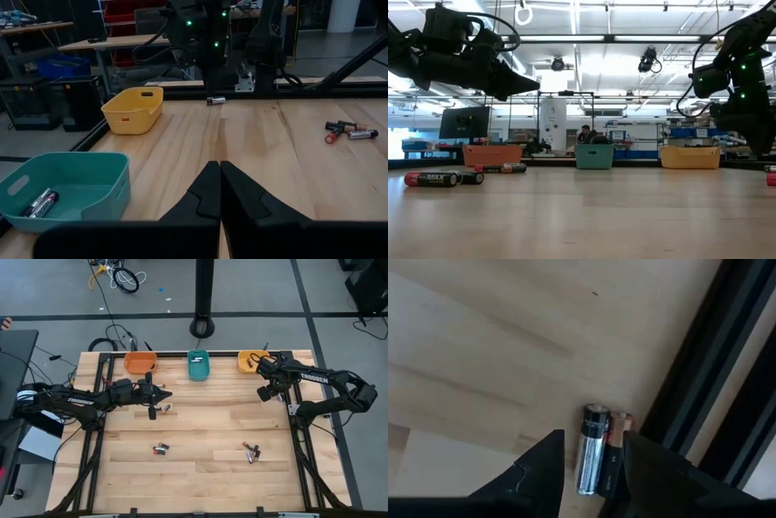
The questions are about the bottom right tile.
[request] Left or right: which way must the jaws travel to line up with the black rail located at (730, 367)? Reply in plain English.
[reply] To grasp the black rail located at (730, 367), the jaws have to slide right.
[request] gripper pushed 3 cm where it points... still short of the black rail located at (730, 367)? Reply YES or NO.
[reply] YES.
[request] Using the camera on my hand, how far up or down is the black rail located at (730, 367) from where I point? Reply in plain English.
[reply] According to the wrist camera, the black rail located at (730, 367) sits relative to the claw's center line at 1.9 cm up.
